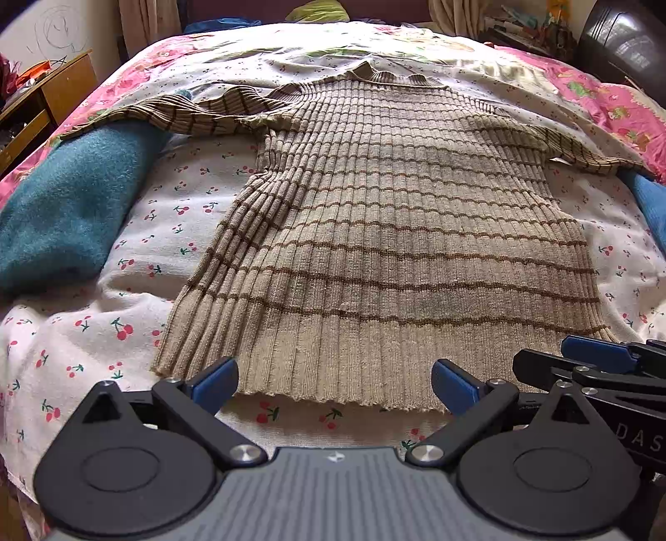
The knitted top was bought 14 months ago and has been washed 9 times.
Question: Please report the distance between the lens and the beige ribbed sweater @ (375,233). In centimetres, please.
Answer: about 23.6cm

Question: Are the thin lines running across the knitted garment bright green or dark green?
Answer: Brown

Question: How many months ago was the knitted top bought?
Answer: The knitted top was bought 14 months ago.

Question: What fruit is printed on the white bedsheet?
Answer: Cherries

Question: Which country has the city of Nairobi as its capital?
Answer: Kenya

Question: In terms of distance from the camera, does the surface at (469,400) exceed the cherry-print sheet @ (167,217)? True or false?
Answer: false

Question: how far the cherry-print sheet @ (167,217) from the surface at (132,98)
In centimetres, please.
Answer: about 43.0cm

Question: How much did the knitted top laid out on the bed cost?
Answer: Can't tell from the photo

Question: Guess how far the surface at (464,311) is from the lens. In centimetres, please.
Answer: about 20.0cm

